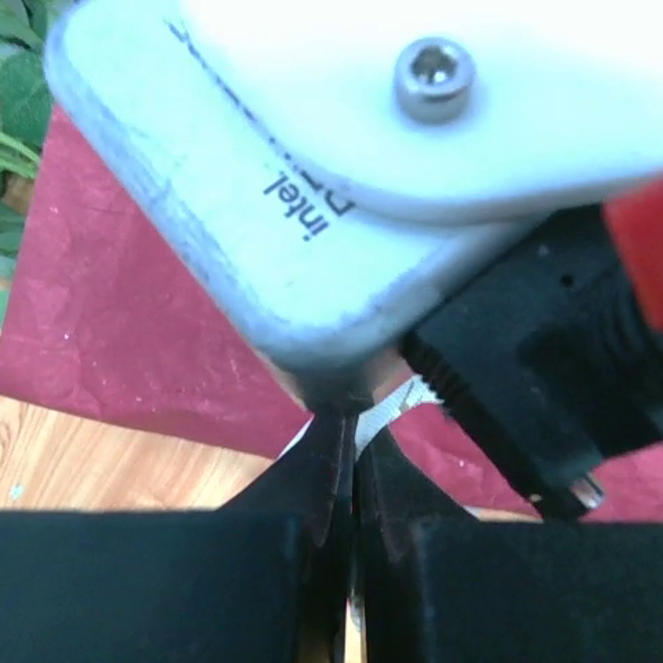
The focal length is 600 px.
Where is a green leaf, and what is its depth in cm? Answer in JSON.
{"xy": [25, 100], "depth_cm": 23.9}
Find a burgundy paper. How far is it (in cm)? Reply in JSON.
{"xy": [123, 352], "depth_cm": 24.3}
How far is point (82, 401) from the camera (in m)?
0.250
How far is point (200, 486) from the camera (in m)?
0.300
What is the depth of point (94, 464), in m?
0.302
